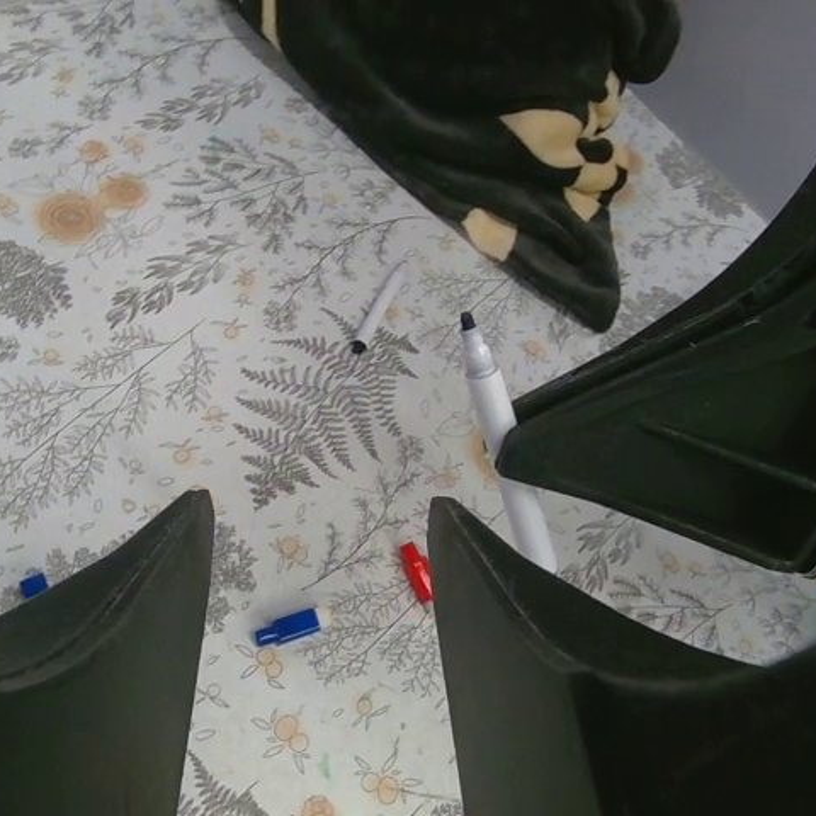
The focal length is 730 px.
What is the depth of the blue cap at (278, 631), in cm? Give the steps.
True span: about 3.6 cm
Opposite edges: (255, 639), (321, 617)
Span in pixels = sqrt((321 - 255)^2 + (639 - 617)^2) = 70 px
Distance from the camera = focal length * true span / span in pixels = 730 * 3.6 / 70 = 37.5 cm
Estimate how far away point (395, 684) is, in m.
0.394
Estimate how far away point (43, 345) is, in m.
0.423
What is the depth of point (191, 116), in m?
0.524
